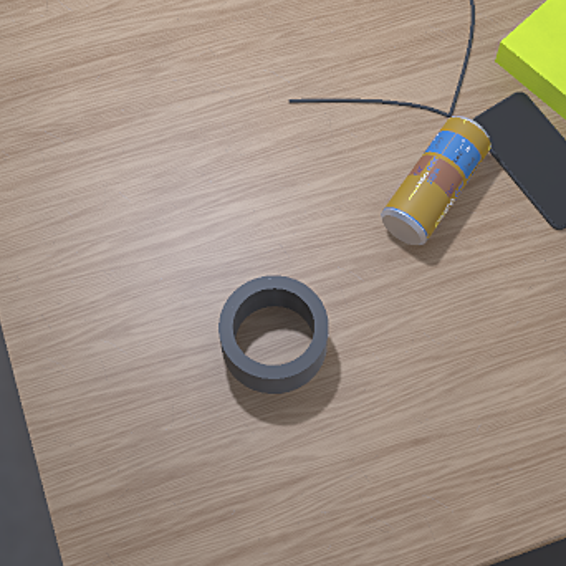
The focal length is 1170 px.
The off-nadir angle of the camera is 22 degrees.
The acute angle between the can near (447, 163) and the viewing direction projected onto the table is 35 degrees.
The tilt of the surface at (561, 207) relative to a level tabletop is 0 degrees.
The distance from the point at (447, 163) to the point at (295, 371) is 26.1 centimetres.
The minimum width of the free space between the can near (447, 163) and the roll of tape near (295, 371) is 10.9 centimetres.
